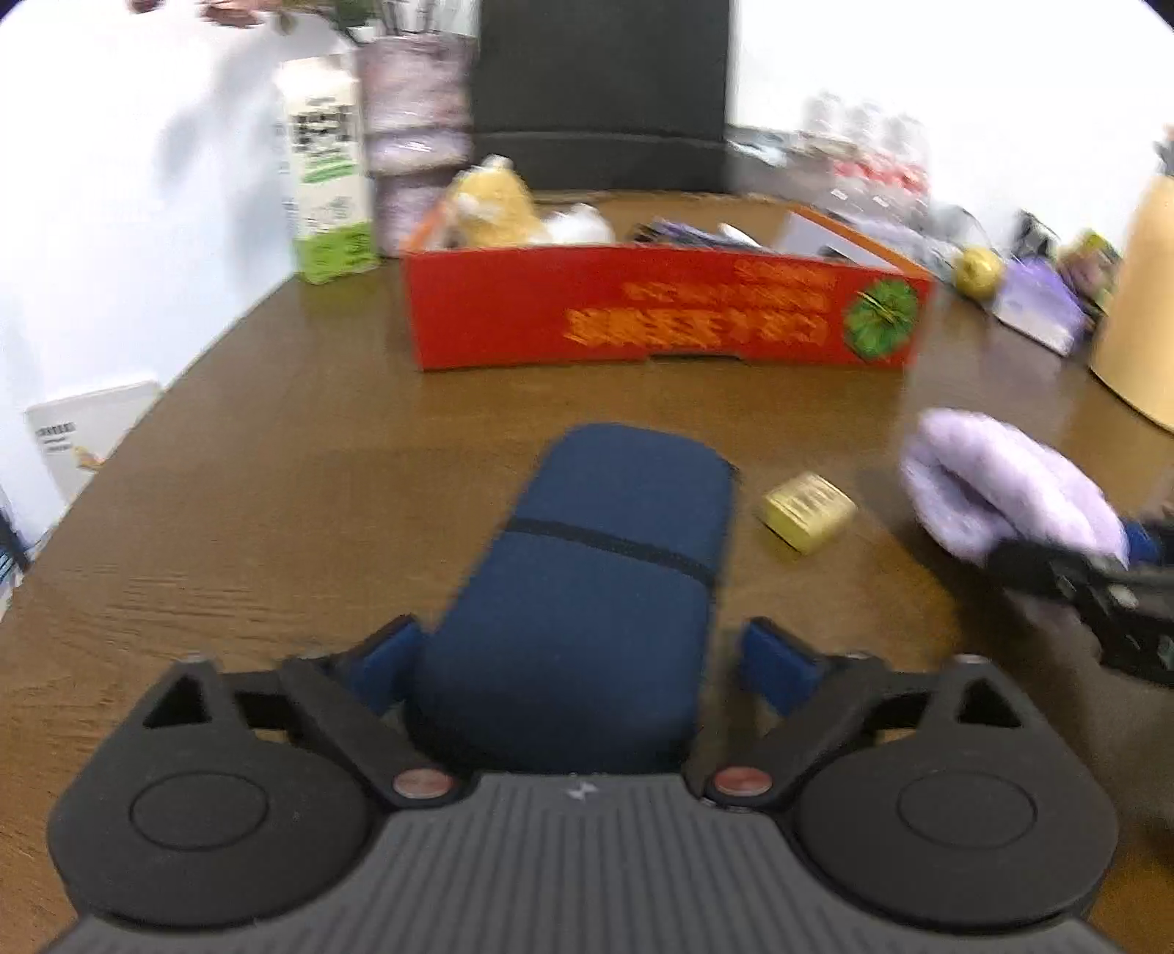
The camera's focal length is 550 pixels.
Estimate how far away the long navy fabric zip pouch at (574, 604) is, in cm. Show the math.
Physical span ~ 6.8 cm
Opposite edges: (463, 586), (712, 628)
Span in the image = sqrt((712 - 463)**2 + (628 - 586)**2) = 253 px
Depth = focal length * physical span / span in the image = 550 * 6.8 / 253 = 14.8 cm
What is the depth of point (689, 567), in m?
0.151
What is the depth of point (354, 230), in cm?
45.4
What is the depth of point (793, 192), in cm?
49.5
